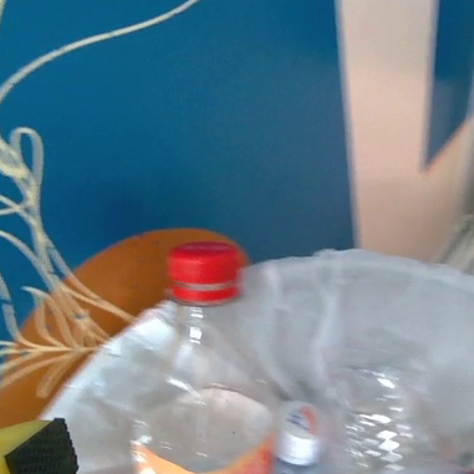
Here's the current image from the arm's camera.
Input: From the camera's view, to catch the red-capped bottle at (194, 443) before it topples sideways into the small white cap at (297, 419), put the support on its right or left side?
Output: right
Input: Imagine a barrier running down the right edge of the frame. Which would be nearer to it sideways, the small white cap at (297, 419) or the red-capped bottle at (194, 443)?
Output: the small white cap
